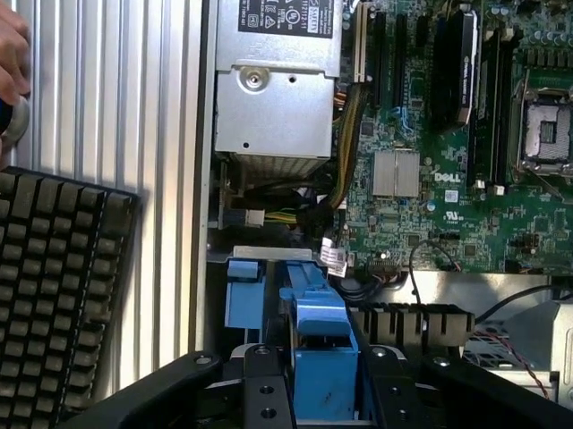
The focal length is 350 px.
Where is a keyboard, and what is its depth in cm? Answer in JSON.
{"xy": [55, 295], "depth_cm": 32.3}
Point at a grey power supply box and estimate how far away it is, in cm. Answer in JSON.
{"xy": [273, 97], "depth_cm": 18.9}
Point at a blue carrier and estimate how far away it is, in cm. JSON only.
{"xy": [318, 334], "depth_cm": 11.9}
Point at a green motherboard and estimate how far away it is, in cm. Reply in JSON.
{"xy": [448, 180], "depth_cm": 34.7}
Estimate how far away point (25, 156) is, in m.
0.35
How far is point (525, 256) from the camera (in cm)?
35.3
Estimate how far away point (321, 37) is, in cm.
18.8
